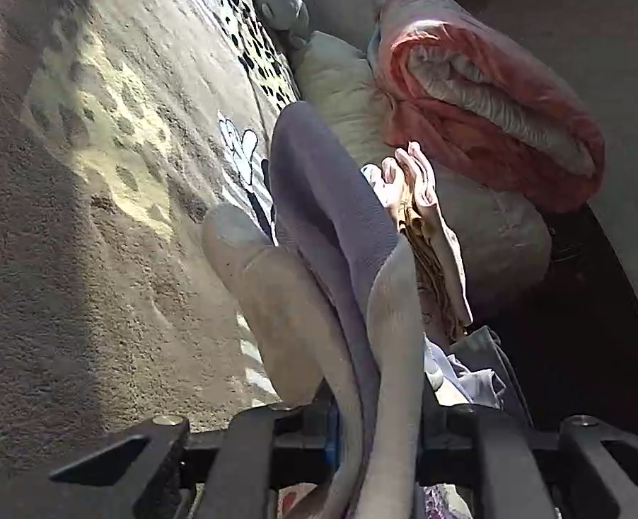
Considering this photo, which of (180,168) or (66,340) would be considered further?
(180,168)

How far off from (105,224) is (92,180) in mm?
28

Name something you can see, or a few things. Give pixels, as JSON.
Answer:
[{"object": "sweatshirt", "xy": [335, 258]}]

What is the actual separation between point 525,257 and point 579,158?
10.43 inches

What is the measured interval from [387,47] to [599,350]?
840 millimetres

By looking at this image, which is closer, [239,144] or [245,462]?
[245,462]

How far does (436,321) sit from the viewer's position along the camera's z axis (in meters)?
0.590

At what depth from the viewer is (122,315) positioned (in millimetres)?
260

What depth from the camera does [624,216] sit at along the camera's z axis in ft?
4.229

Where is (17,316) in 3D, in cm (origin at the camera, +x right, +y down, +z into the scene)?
(-12.4, 2.2, 19.0)

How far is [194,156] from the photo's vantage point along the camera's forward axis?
0.435 m

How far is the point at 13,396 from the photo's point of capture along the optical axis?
0.560ft

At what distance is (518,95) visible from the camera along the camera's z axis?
3.218 feet

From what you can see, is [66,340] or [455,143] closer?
[66,340]

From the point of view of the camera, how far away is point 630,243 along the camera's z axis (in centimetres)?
125.1

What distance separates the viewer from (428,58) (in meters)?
0.947

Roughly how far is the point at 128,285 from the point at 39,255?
0.068 m

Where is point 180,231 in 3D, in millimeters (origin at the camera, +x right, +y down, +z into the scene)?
(-97, -19, 359)
